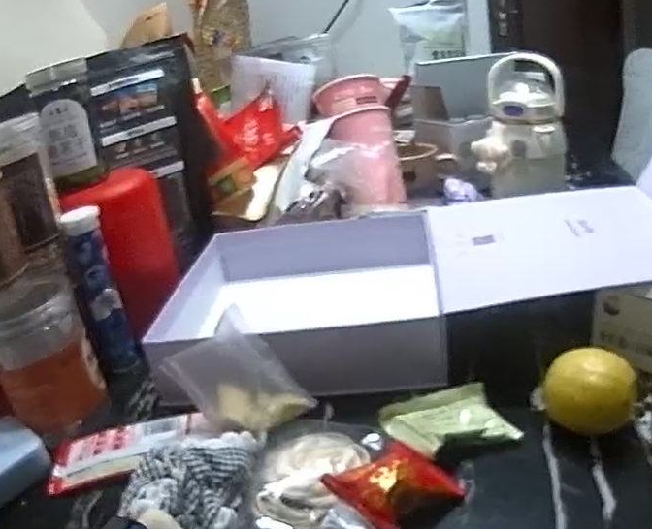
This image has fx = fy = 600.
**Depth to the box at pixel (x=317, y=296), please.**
58.0 cm.

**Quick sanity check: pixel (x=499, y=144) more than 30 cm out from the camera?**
Yes.

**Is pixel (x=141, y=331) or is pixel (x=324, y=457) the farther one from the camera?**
Pixel (x=141, y=331).

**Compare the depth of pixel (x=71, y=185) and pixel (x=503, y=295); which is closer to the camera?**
Pixel (x=503, y=295).

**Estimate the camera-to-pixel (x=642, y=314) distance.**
38.0 cm.

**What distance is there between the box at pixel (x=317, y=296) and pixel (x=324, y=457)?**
25.2 cm.

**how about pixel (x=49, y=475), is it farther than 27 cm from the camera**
Yes.

